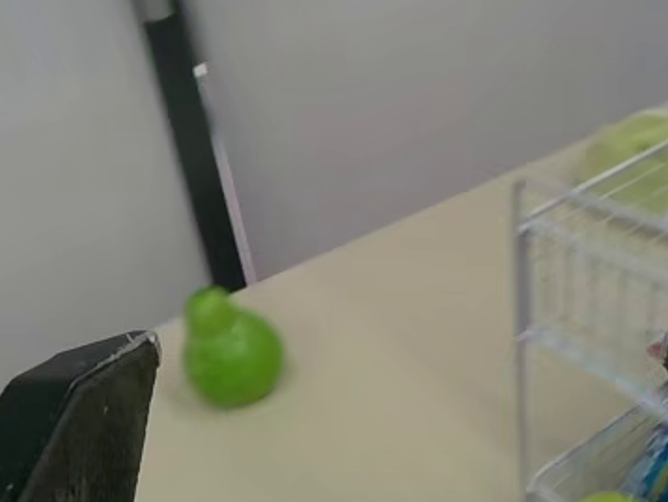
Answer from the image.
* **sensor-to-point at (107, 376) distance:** 0.081 m
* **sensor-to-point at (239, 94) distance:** 0.746 m
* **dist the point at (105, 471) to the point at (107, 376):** 0.010 m
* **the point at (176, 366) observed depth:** 0.587 m
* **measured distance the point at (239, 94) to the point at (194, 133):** 0.061 m
